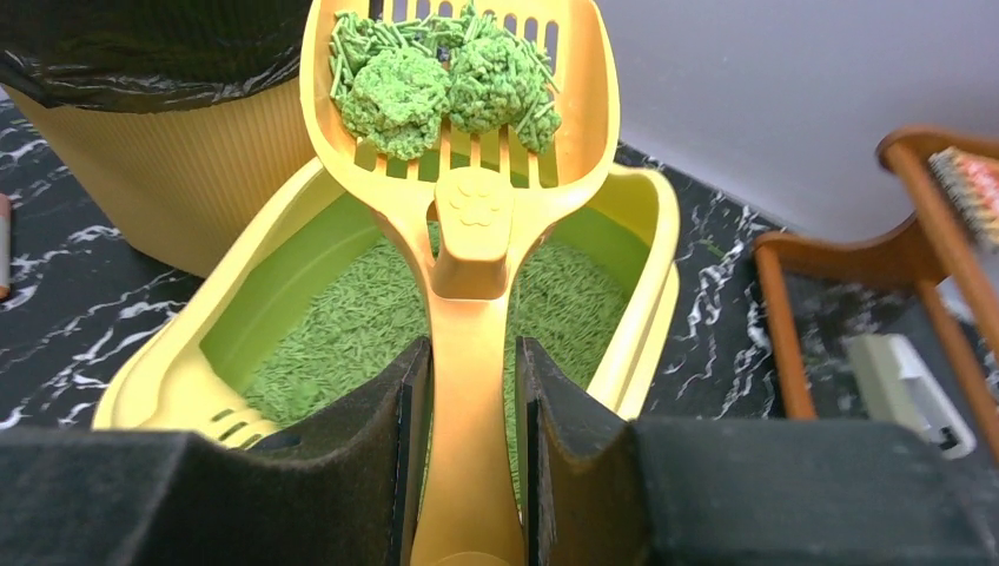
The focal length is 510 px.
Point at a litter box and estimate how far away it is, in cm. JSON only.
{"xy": [178, 386], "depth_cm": 28.3}
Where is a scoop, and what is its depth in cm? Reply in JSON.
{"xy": [497, 217], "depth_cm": 12.4}
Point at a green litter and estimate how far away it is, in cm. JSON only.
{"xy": [397, 91], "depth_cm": 16.8}
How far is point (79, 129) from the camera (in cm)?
31.7
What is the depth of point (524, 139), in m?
0.181
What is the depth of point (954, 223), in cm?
36.3
